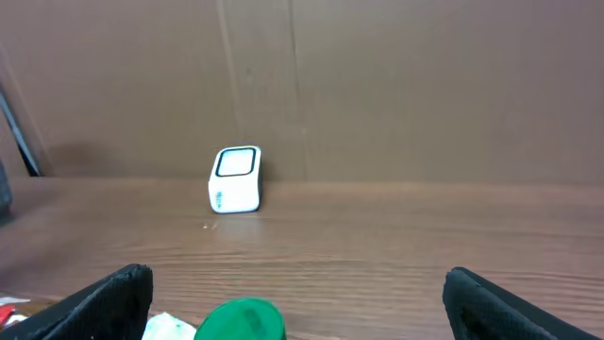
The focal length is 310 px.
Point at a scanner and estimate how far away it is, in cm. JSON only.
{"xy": [234, 179], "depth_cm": 54.6}
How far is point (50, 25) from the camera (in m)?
0.699
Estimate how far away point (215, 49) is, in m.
0.614
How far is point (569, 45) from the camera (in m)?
0.465
